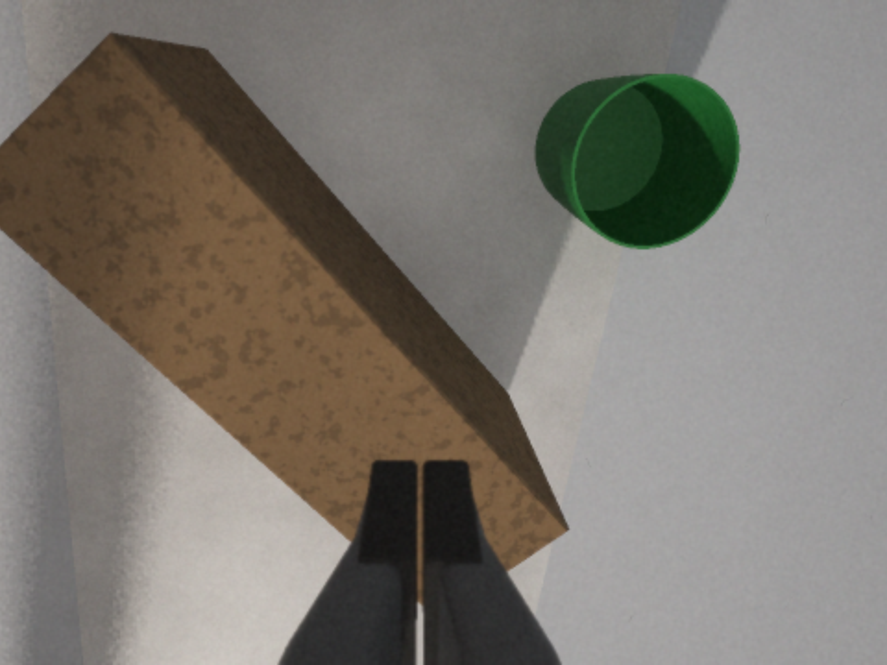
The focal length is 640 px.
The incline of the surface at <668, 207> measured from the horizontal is 88 deg.
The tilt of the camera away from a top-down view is 23 deg.
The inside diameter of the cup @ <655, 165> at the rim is 4.8 cm.
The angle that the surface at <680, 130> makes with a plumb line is 2 deg.
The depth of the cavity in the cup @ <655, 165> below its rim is 4.7 cm.
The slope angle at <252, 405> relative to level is 0 deg.
